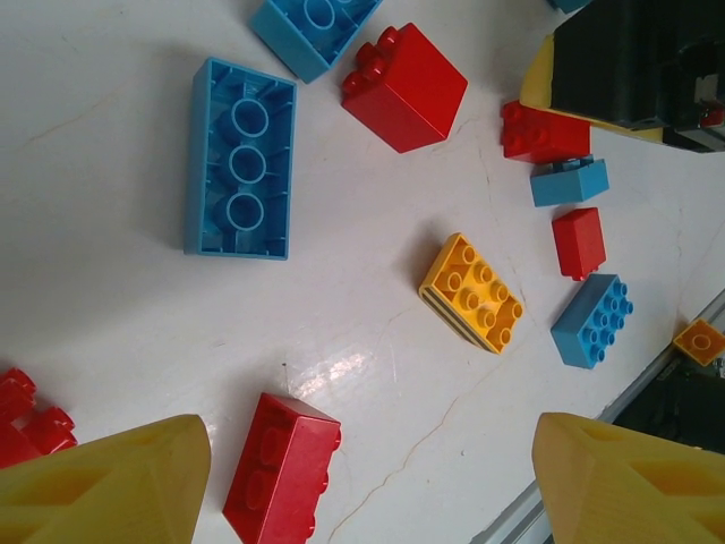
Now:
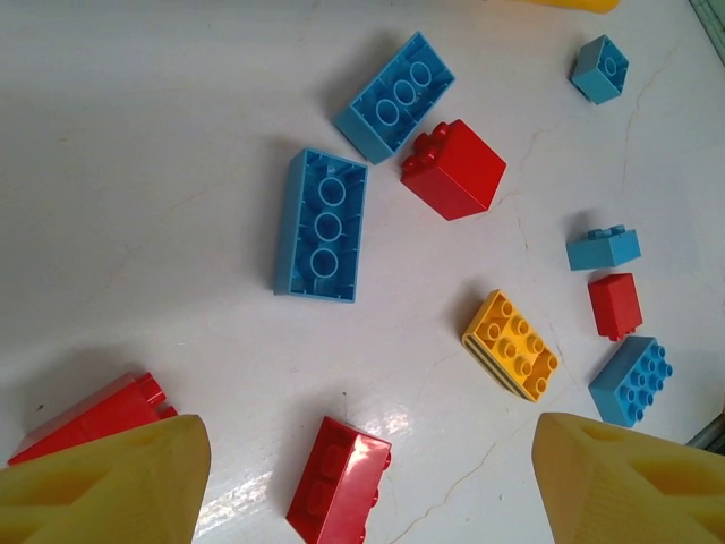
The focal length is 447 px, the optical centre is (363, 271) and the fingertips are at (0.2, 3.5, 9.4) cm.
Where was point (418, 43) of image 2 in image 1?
out of view
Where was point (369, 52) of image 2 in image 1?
out of view
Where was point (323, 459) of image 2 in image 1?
[262, 444]
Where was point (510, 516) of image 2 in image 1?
[472, 470]
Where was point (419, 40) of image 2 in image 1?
out of view
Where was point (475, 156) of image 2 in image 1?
[431, 72]
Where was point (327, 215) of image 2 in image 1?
[246, 149]
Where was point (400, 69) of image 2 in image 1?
out of view
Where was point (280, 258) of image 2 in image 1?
[188, 207]
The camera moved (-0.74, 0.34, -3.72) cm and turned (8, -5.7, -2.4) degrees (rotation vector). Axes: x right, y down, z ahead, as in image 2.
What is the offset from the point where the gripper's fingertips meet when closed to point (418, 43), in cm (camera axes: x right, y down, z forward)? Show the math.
Match in image 1: out of view, so can't triangulate
Depth ≈ 22.8 cm
Right of the camera = (x - centre x) · depth / focal length = (418 - 363) · 22.8 / 447 = 2.8 cm
Down from the camera = (y - centre y) · depth / focal length = (43 - 271) · 22.8 / 447 = -11.6 cm
From the fingertips = (right, down, depth) - fingertips = (2.8, -11.6, 22.8) - (0.2, 3.5, 9.4) = (2.6, -15.1, 13.4) cm
Between the fingers? no
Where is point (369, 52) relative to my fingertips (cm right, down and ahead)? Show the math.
Match in image 1: out of view, so can't triangulate
Depth ≈ 23.8 cm
Right of the camera = (x - centre x) · depth / focal length = (369 - 363) · 23.8 / 447 = 0.3 cm
Down from the camera = (y - centre y) · depth / focal length = (52 - 271) · 23.8 / 447 = -11.7 cm
From the fingertips = (right, down, depth) - fingertips = (0.3, -11.7, 23.8) - (0.2, 3.5, 9.4) = (0.1, -15.2, 14.4) cm
Between the fingers? no
